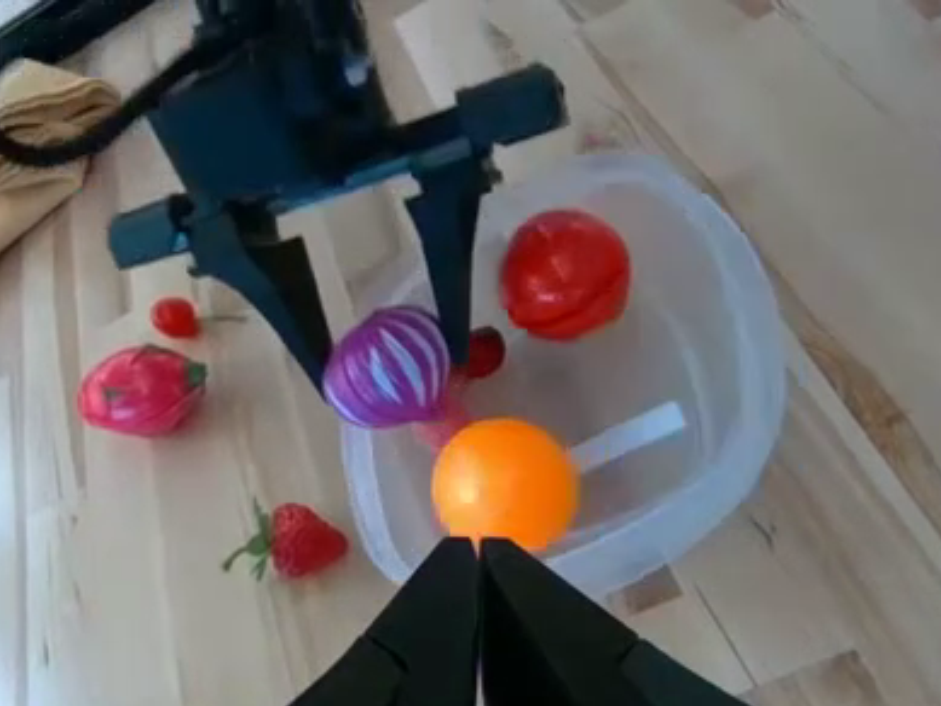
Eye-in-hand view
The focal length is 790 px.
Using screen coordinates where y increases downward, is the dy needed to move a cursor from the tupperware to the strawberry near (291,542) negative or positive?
positive
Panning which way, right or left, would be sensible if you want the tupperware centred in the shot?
right
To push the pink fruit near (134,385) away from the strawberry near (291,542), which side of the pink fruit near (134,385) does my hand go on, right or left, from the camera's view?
right
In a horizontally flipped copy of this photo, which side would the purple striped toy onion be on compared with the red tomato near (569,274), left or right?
right
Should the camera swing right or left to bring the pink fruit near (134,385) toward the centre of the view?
left
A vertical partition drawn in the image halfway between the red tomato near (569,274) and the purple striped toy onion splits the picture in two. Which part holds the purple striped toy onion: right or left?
left
